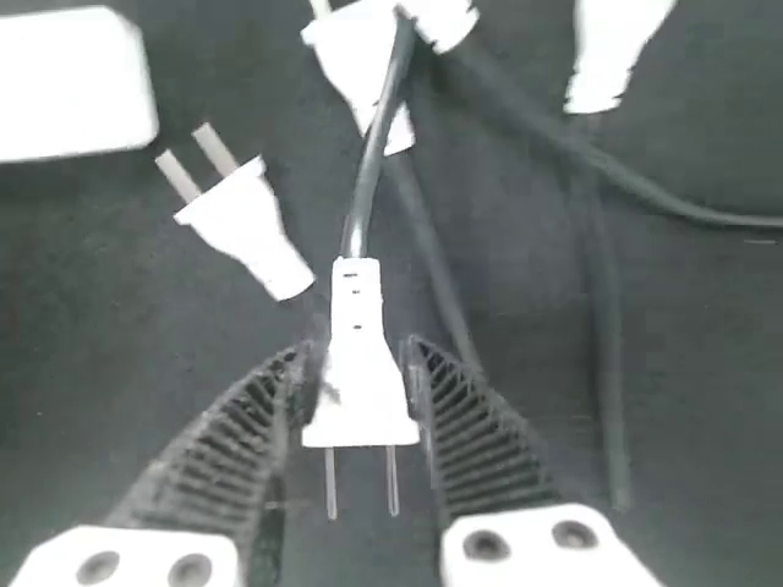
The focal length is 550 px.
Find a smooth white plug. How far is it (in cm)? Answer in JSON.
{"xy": [365, 412], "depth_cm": 11.4}
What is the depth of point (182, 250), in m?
0.169
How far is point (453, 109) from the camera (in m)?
0.163
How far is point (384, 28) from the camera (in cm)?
15.3
